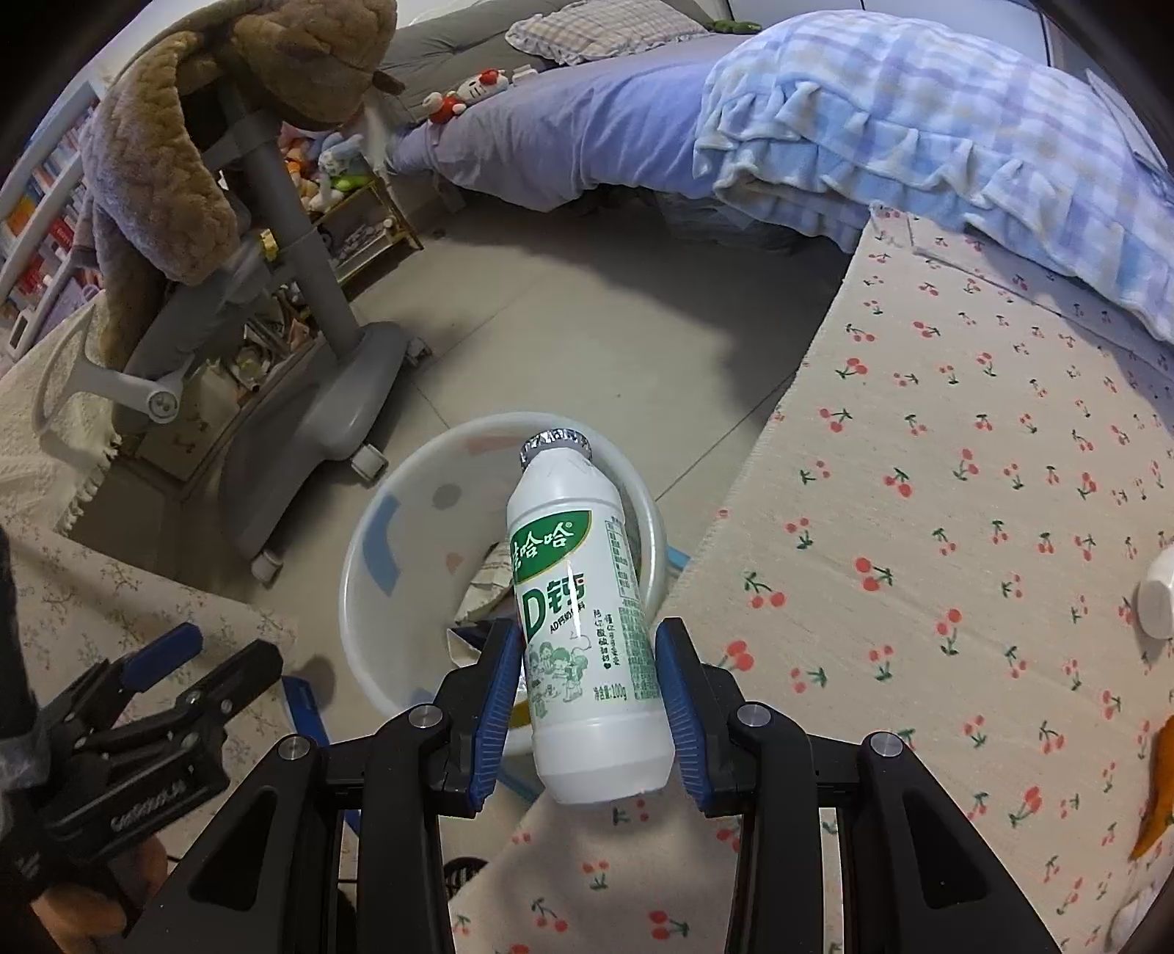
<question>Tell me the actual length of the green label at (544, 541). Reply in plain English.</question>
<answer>Around 2.6 cm long.</answer>
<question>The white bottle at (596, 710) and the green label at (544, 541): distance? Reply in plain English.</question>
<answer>4.7 cm</answer>
